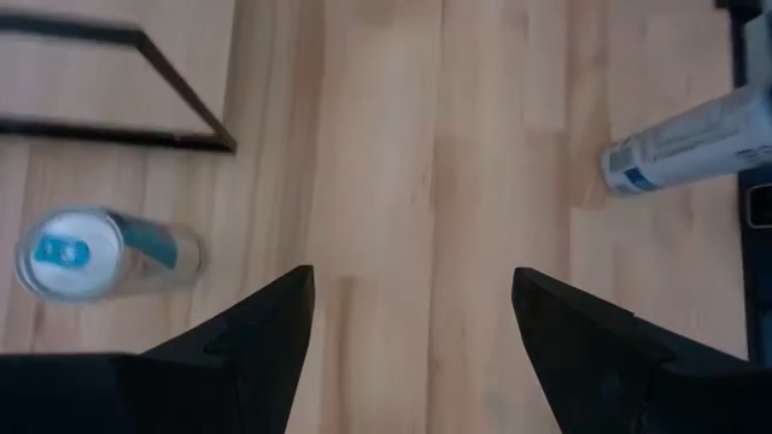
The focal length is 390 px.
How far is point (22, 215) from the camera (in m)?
0.313
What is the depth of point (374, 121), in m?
0.368
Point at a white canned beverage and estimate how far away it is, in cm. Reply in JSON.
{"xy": [98, 253], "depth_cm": 19.8}
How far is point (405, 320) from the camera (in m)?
0.349
